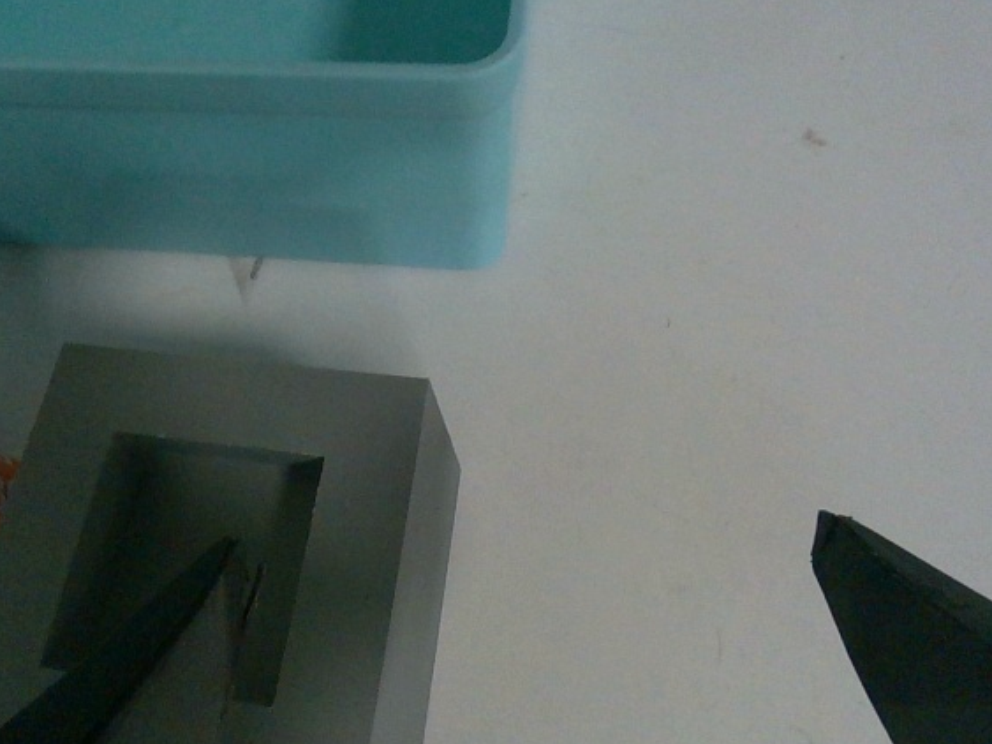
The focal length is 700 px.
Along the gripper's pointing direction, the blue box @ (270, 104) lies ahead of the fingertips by 10.3 centimeters.
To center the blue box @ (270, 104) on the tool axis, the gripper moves 5.0 centimeters left and 4.4 centimeters up.
